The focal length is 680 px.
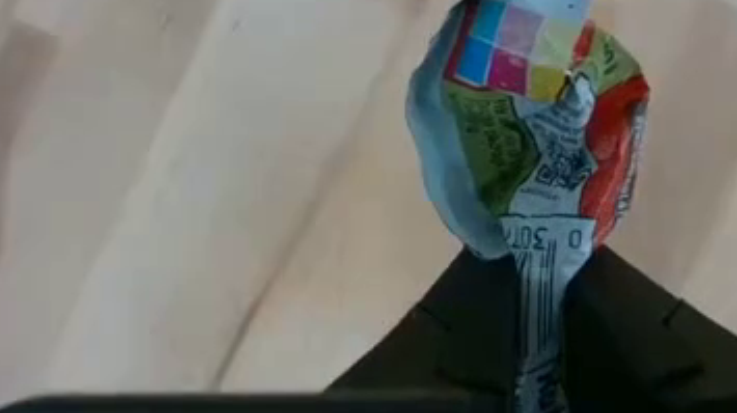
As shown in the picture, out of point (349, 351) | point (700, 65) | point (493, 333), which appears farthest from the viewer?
point (349, 351)

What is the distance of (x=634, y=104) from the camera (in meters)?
0.08

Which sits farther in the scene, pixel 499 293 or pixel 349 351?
pixel 349 351

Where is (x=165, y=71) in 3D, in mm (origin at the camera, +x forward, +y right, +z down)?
(169, -48, -33)

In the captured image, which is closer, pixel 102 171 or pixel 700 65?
pixel 700 65

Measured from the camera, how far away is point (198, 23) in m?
0.17

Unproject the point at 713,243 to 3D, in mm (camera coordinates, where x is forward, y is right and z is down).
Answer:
(156, 84, 10)

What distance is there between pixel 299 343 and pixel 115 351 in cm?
4.5

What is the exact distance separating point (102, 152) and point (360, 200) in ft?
0.21

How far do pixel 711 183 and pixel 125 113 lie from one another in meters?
0.14

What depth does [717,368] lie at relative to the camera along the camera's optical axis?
5.9 centimetres

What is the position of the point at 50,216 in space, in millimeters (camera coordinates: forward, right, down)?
(178, -75, 2)

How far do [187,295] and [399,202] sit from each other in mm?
56

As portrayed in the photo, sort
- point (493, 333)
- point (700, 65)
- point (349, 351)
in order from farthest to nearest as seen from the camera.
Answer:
point (349, 351)
point (700, 65)
point (493, 333)

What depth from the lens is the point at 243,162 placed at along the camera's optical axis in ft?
0.56

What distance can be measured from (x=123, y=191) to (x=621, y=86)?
0.429ft

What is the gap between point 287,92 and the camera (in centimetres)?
16.6

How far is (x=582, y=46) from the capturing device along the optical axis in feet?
0.26

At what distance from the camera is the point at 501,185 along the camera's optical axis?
8.2cm

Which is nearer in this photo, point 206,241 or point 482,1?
point 482,1

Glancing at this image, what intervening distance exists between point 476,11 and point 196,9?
102 mm

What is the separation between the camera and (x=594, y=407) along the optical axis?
0.07m

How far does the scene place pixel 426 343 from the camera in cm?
6.9
